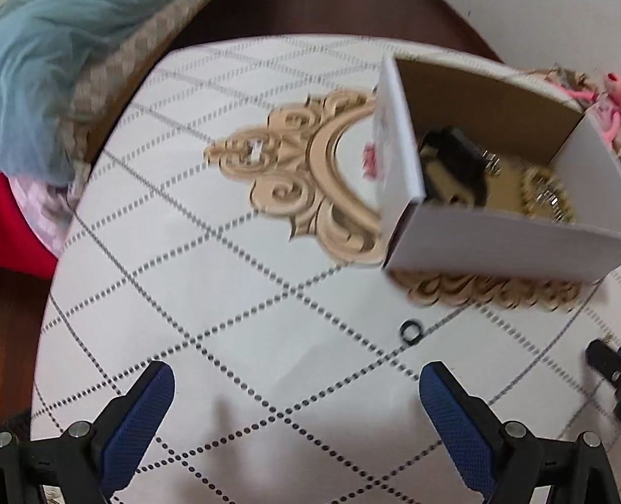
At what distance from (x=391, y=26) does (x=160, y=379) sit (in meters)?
1.683

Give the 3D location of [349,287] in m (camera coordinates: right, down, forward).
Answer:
(0.022, 0.019, 0.173)

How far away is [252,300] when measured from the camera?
170mm

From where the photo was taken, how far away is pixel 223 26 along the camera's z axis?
122.9cm

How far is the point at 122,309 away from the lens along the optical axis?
0.167 meters

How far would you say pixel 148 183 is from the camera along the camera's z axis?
21.0 cm

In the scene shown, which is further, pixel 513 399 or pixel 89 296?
pixel 89 296

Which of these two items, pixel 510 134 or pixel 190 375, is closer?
pixel 190 375

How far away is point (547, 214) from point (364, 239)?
0.510 ft

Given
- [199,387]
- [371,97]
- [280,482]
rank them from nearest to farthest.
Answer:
[280,482] < [199,387] < [371,97]

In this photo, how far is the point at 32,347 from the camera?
60.2cm

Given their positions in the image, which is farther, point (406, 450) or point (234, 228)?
point (234, 228)

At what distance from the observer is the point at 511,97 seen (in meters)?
0.171

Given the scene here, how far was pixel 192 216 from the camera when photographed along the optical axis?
0.642 ft

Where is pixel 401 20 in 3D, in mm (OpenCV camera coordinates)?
(495, -1232, 1260)

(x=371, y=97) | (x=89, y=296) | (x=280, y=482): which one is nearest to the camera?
(x=280, y=482)

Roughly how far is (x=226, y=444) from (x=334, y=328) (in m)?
0.086

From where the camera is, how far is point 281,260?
181 mm

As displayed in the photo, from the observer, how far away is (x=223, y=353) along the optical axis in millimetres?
157

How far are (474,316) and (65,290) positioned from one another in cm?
27.3

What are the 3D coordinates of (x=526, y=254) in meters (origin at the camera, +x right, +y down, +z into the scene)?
(0.116, -0.001, 0.139)

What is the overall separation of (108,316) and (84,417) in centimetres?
7.0

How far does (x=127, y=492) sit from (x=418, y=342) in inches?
7.58
